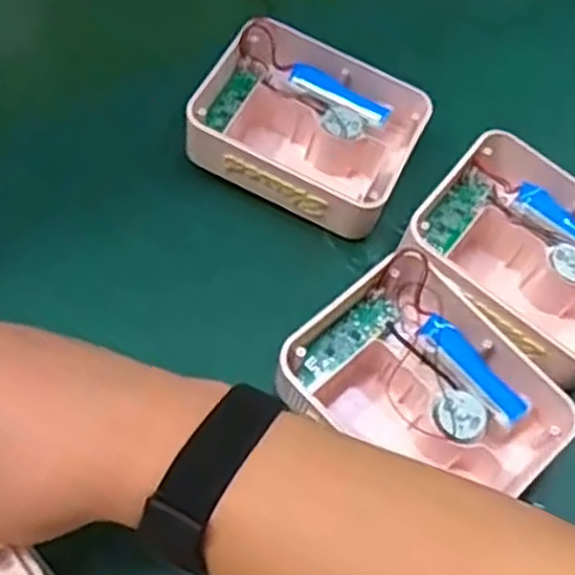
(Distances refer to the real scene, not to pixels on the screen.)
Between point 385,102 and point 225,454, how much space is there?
0.972 ft

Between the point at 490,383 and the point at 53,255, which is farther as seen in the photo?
the point at 53,255

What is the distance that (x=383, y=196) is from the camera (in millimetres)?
456

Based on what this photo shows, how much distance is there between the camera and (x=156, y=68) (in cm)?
73.7

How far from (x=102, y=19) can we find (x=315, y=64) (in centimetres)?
27.9

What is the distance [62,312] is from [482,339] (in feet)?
1.643

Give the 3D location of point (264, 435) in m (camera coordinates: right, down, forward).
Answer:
(-0.008, 0.052, 0.286)

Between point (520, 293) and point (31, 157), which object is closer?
point (520, 293)

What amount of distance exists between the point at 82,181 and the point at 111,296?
0.125 m

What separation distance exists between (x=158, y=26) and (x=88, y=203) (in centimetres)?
17.2

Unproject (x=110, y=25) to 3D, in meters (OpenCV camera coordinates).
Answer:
(-0.153, -0.226, 0.702)

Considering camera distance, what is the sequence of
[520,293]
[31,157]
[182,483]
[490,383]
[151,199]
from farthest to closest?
[151,199] > [31,157] > [520,293] > [490,383] > [182,483]

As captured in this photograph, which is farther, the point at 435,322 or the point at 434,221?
the point at 434,221

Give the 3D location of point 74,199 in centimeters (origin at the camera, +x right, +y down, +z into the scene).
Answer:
(-19.3, -8.0, 74.2)

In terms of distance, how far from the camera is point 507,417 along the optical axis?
402 millimetres

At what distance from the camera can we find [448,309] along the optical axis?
413 millimetres

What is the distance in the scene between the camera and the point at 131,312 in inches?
32.67

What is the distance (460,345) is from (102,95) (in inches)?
17.50

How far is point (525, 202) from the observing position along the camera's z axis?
0.460m

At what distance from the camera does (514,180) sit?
46.1 centimetres

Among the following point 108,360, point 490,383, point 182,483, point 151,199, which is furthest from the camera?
point 151,199

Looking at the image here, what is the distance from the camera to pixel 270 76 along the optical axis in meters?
0.501

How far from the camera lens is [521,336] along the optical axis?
1.377 feet
